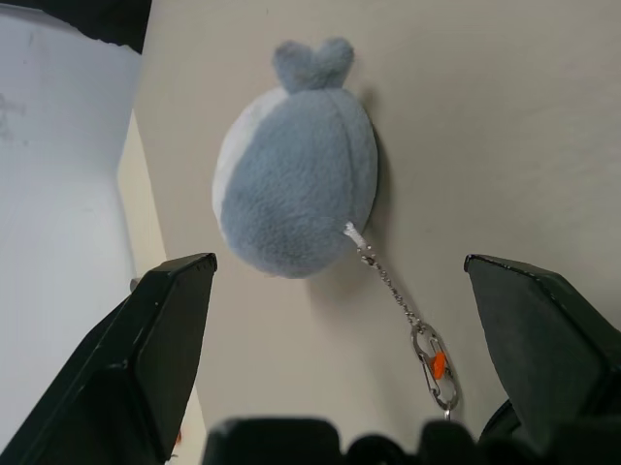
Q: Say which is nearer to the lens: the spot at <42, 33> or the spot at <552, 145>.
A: spot at <552, 145>
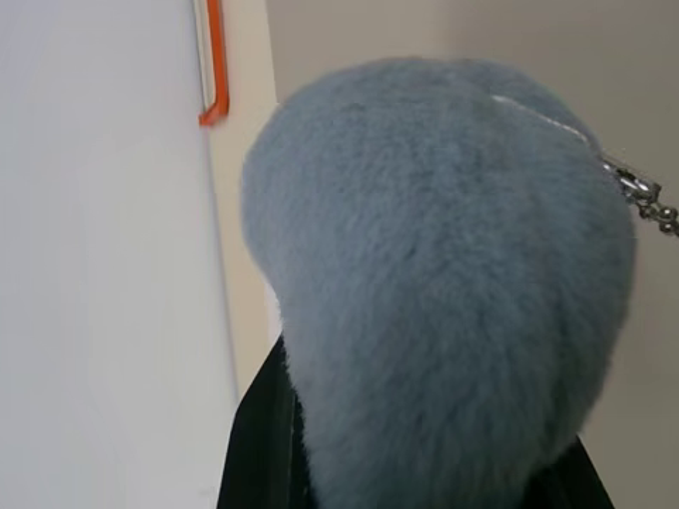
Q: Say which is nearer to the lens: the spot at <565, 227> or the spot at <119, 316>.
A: spot at <565, 227>
